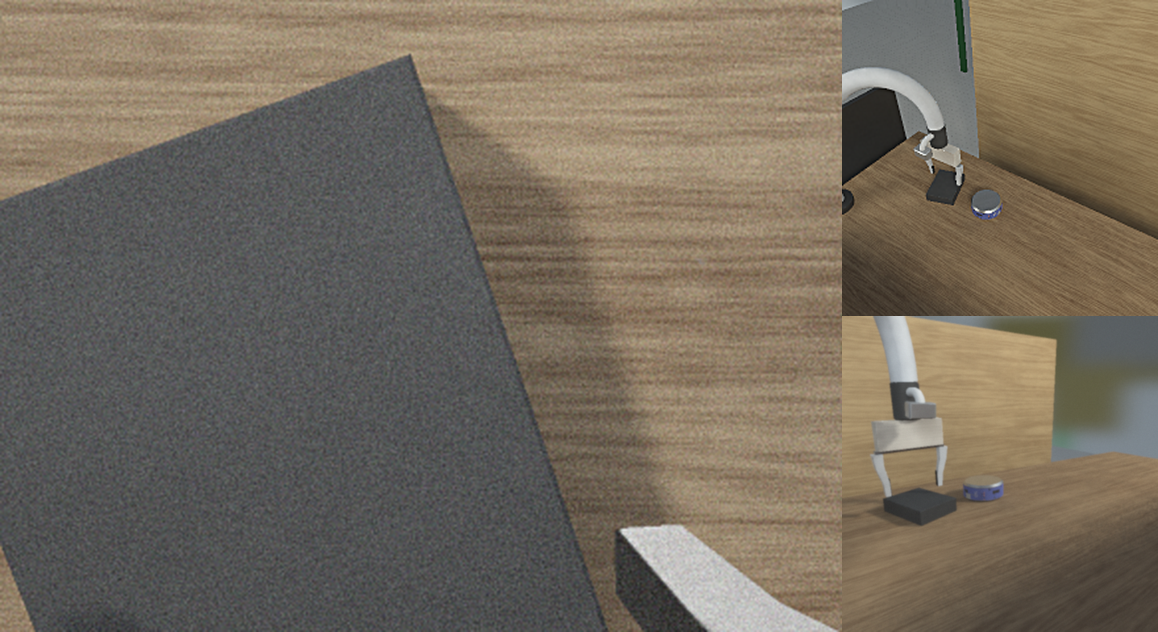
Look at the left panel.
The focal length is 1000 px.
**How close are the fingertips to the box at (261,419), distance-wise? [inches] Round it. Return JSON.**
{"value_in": 1}

